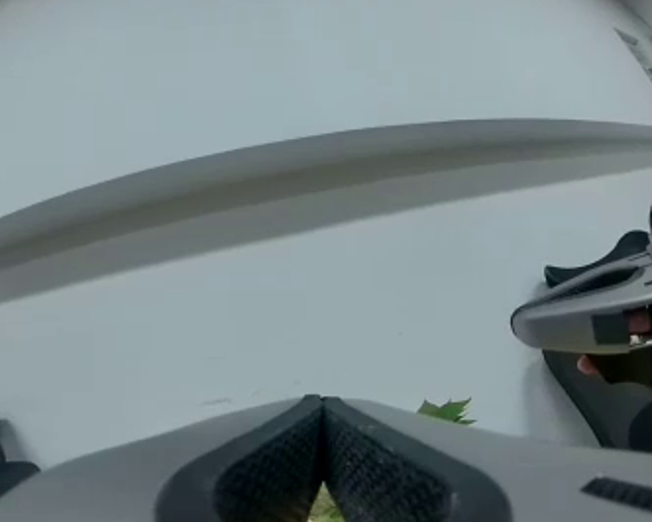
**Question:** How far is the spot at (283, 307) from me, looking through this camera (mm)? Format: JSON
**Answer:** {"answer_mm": 646}

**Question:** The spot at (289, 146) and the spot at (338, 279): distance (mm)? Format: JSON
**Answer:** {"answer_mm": 314}

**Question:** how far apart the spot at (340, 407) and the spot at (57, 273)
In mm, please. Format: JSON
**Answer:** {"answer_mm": 817}

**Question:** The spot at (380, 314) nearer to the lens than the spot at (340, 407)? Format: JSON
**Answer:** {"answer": false}

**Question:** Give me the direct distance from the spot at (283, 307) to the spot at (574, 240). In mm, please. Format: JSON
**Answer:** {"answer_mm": 946}

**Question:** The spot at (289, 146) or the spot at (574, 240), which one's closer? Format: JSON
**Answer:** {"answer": "spot at (289, 146)"}

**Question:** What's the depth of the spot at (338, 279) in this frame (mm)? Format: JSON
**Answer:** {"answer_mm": 678}

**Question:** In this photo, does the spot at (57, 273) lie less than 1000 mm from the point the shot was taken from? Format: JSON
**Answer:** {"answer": true}

